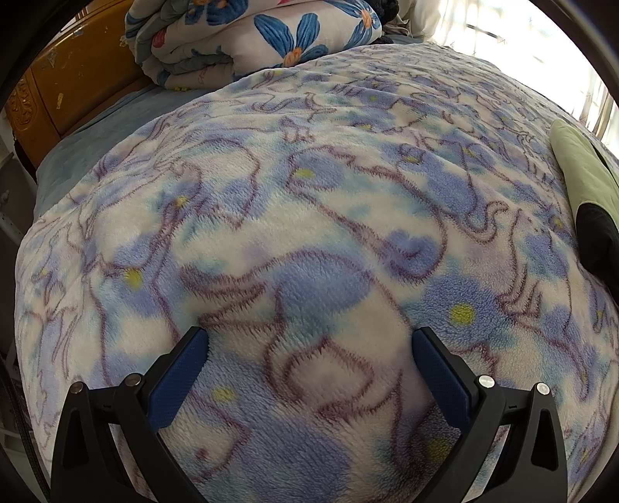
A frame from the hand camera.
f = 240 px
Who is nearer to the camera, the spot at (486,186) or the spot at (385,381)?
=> spot at (385,381)
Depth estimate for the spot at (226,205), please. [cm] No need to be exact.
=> 13
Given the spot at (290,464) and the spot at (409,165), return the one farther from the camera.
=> spot at (409,165)
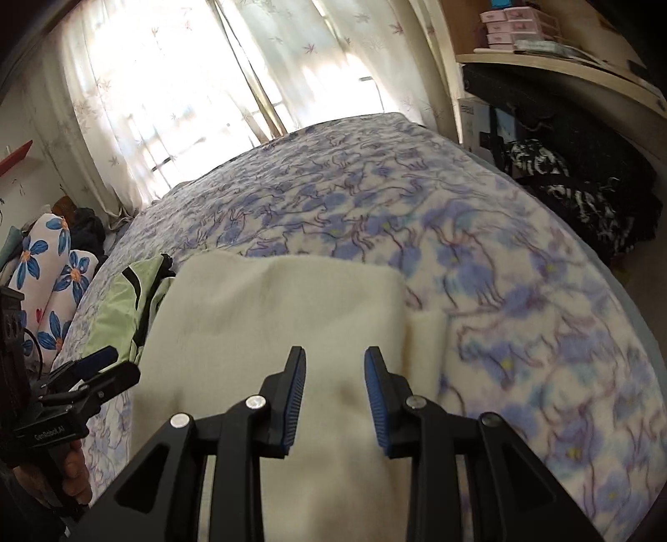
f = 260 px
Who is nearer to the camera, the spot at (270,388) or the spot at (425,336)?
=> spot at (270,388)
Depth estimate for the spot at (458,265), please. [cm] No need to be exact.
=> 27
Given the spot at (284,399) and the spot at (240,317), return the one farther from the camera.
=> spot at (240,317)
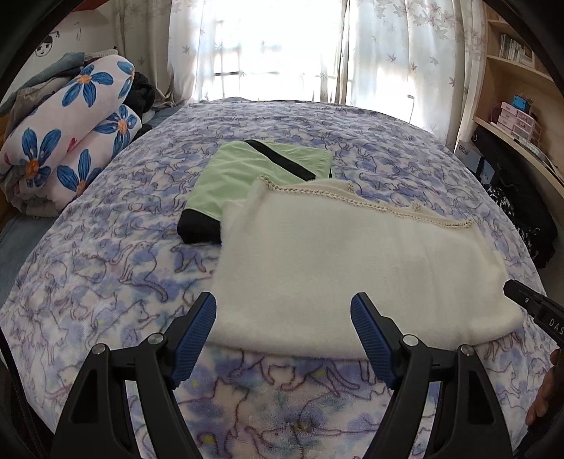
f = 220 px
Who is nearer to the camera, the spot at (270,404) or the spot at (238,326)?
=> spot at (270,404)
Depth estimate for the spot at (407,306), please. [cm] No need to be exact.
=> 25
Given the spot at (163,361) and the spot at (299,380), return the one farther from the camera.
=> spot at (299,380)
